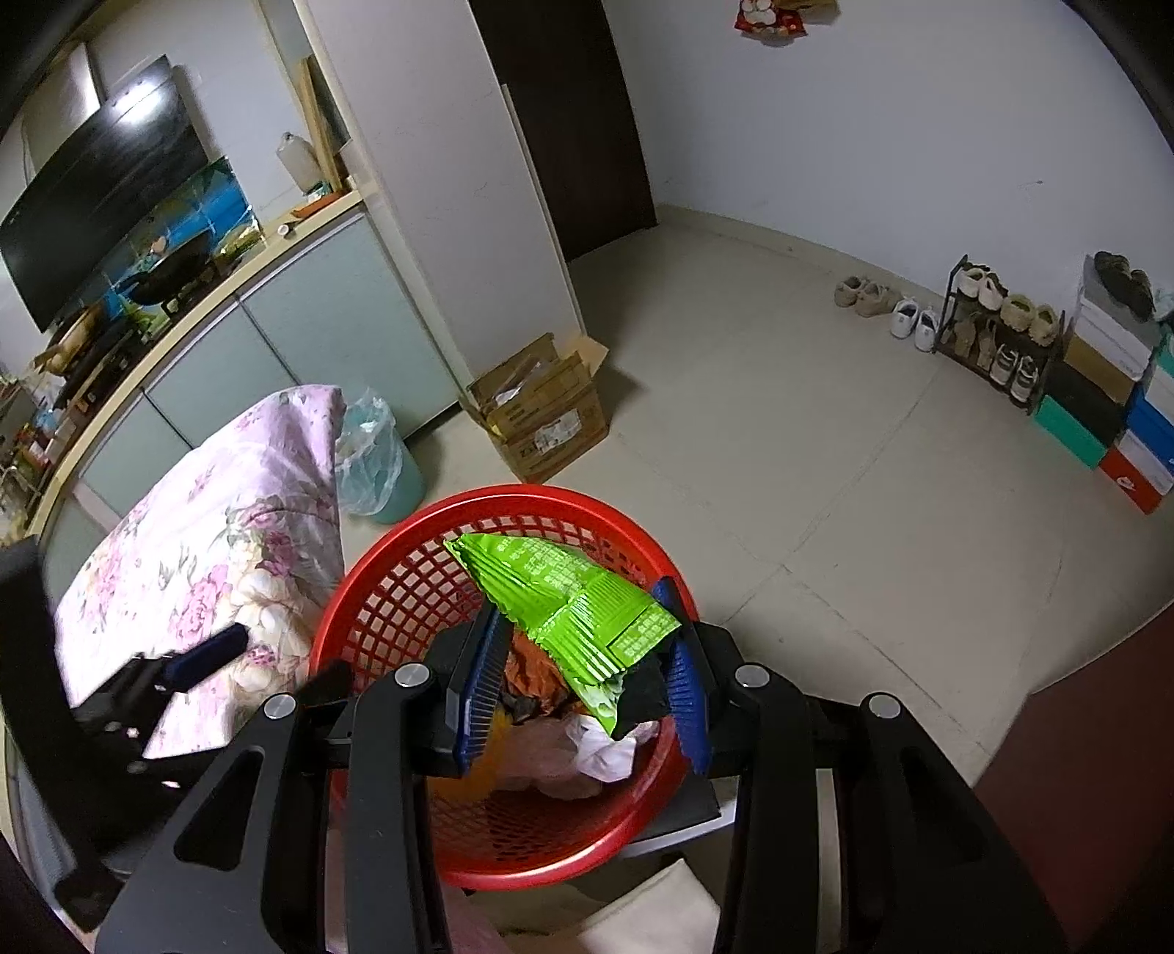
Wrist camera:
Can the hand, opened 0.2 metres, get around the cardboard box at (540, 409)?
no
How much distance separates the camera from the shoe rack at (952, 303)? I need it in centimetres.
around 96.8 centimetres
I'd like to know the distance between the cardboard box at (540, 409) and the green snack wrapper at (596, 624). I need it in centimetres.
around 93.4 centimetres
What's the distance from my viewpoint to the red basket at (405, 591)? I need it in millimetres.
around 257 millimetres
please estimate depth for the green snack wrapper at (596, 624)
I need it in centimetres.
around 9.3 centimetres
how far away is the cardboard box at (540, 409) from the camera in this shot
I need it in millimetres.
around 1001 millimetres
